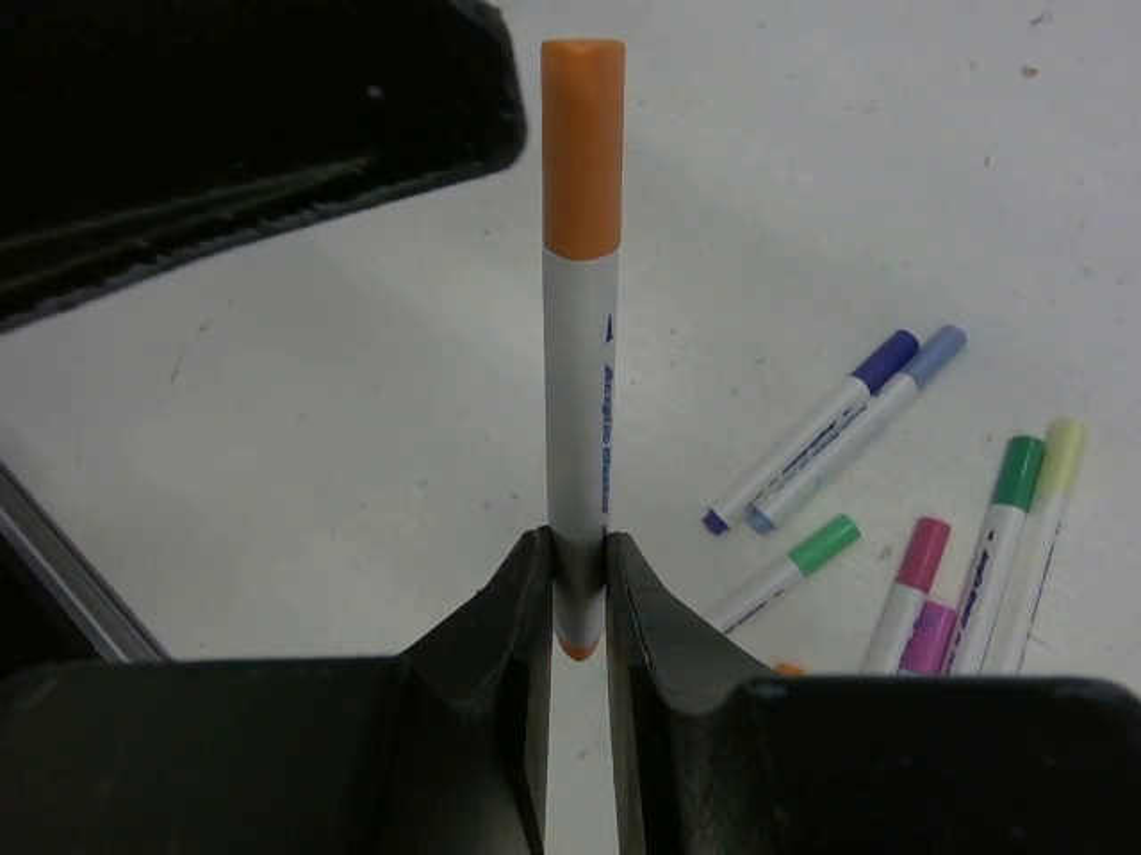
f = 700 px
Tell me how long the orange cap near <583, 70> is, end to end. (Unit: m)
0.03 m.
ok so the green cap near <838, 535> and the orange cap near <583, 70>, which one is further away from the camera in this shot
The green cap.
How much is the width of the orange cap near <583, 70>, in m?
0.01 m.
Estimate how far from the lens the dark blue cap near <901, 346> is. (Unit: m)
0.31 m.
